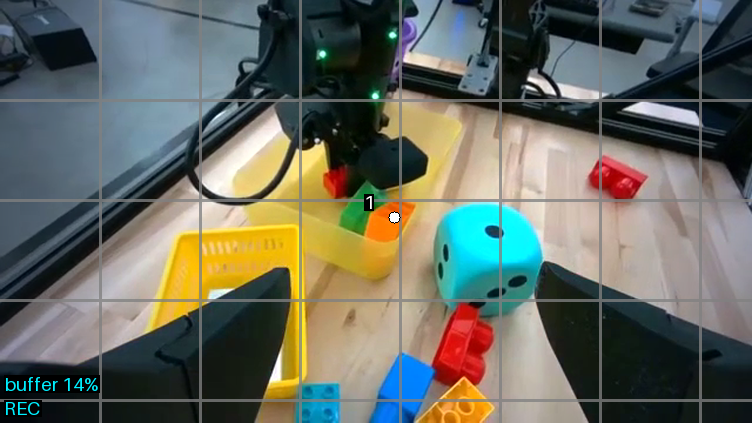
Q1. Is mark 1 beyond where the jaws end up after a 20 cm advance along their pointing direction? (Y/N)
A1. Y

